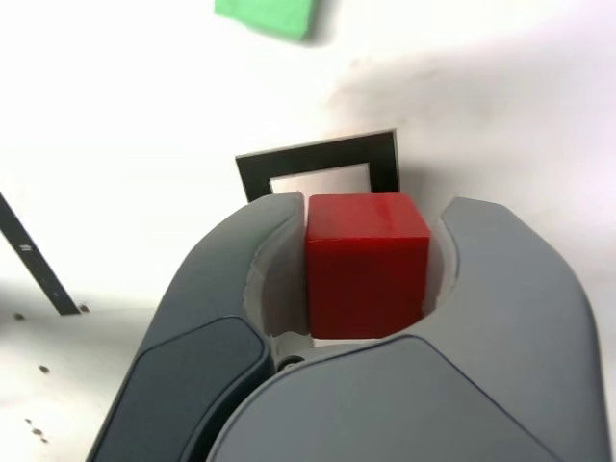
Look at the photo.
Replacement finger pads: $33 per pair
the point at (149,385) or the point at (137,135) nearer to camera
the point at (149,385)

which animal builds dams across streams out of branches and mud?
The beaver

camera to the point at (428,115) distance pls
210 millimeters

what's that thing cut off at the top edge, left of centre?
A green block

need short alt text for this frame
A grey robot gripper holds a red cube over a white surface.

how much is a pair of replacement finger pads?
A pair of replacement finger pads costs $33.

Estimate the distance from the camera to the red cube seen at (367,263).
113 millimeters

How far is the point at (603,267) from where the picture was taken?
251 millimeters

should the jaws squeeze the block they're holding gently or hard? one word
Gently

